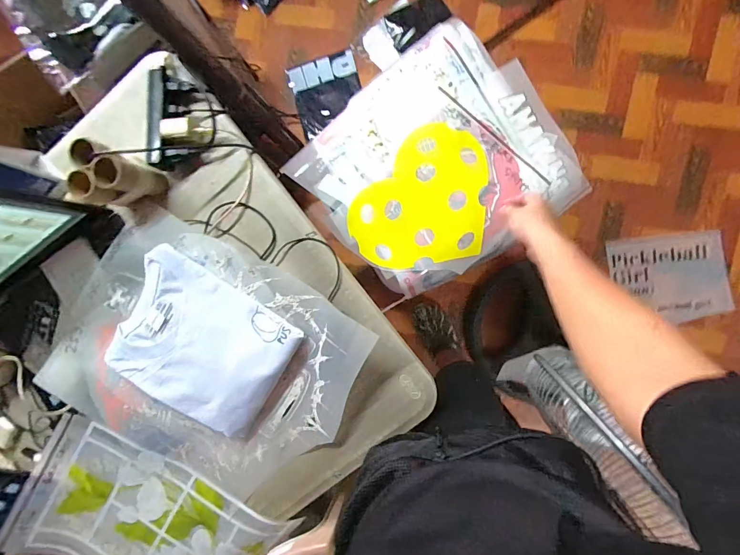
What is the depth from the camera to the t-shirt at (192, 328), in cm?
57.7
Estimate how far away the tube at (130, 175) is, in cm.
55.9
